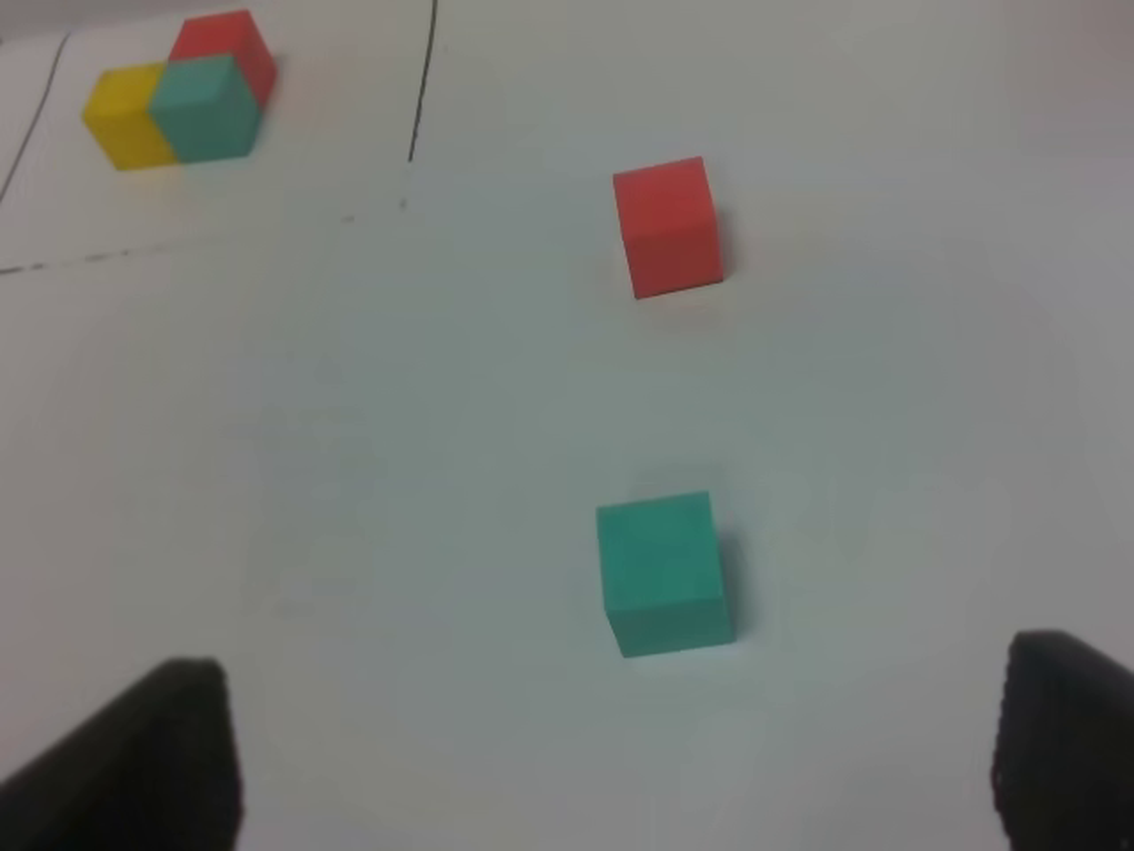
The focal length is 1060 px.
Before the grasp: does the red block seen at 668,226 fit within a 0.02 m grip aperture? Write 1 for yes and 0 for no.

0

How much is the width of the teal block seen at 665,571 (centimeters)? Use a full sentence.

The teal block seen at 665,571 is roughly 4.0 cm across.

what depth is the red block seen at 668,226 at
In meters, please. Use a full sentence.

Seen from the camera, the red block seen at 668,226 lies at a depth of 0.446 m.

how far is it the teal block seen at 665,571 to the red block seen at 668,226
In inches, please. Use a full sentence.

As the crow flies, the teal block seen at 665,571 to the red block seen at 668,226 is 6.4 in.

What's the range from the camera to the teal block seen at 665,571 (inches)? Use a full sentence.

Along the camera's viewing axis, the teal block seen at 665,571 is 13.7 in out.

